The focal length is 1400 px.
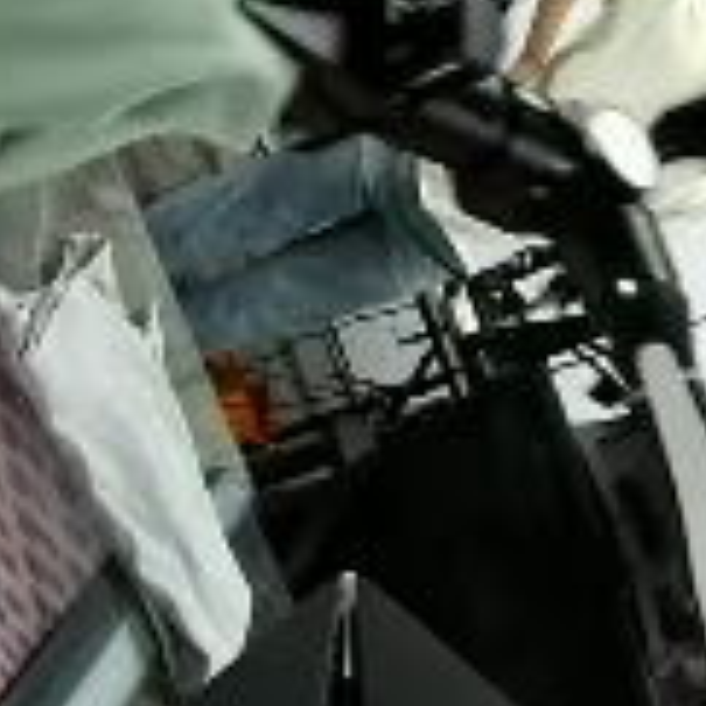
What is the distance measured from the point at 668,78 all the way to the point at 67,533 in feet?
5.778

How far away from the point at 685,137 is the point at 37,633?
1.868m

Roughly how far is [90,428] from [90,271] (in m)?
0.146

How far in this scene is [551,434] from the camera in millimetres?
1803

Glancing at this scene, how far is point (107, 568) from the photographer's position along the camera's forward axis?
939 mm

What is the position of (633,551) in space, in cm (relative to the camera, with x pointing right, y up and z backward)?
(34.5, -24.4, -172.0)

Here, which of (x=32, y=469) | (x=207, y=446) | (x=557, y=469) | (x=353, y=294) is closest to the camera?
(x=32, y=469)

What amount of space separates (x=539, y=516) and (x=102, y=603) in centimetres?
97.9

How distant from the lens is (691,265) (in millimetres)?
4981

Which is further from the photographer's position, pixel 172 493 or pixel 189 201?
pixel 189 201

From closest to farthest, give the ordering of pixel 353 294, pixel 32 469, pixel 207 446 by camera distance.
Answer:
pixel 32 469
pixel 207 446
pixel 353 294

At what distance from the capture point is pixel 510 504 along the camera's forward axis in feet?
5.999

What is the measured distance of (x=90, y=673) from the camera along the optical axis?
864 mm

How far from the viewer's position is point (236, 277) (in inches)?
105.82

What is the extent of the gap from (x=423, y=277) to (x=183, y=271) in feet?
1.550

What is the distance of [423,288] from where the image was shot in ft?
8.618

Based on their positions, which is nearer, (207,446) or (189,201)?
(207,446)

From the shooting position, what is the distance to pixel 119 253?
1.153 metres

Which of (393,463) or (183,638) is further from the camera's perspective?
(393,463)

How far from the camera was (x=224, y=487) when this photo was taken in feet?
3.977

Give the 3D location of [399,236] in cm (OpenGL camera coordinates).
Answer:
(8.3, 20.9, -252.7)

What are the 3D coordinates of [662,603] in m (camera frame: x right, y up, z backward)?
(0.392, -0.318, -1.767)

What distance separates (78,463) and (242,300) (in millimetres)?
1773
